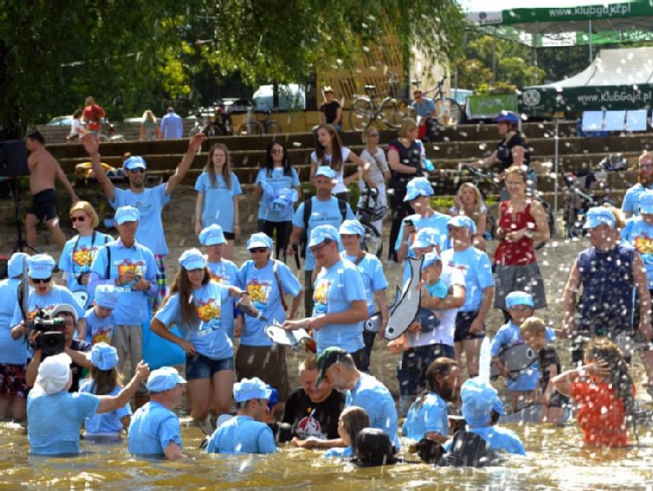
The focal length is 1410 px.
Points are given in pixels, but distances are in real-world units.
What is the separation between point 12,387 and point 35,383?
2240 mm

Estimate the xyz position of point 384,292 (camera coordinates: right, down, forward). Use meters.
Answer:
(0.49, 0.40, 12.09)

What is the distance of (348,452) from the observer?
9219mm

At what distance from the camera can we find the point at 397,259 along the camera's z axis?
607 inches

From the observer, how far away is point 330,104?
20188mm

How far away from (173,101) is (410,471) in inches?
1854

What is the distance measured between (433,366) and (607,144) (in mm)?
17900

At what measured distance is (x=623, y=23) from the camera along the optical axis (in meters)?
40.6

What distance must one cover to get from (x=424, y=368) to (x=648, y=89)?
54.0 feet

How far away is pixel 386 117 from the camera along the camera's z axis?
28.1 m

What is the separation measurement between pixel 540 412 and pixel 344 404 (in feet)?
6.73

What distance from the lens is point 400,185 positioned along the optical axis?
16.5 metres

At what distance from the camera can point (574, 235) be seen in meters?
19.9

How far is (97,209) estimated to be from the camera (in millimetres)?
21781

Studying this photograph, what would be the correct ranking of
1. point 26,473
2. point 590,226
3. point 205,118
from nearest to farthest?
point 26,473 → point 590,226 → point 205,118

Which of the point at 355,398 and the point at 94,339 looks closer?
the point at 355,398

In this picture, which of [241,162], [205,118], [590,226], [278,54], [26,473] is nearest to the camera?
[26,473]

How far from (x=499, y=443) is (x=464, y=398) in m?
0.38

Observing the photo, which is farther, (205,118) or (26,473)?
(205,118)

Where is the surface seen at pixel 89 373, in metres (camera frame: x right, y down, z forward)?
(-1.91, 1.03, 11.30)

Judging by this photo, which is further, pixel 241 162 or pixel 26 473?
pixel 241 162

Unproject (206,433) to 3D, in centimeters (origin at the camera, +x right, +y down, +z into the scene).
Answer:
(-98, 153, 1145)

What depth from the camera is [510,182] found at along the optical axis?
13.3 metres
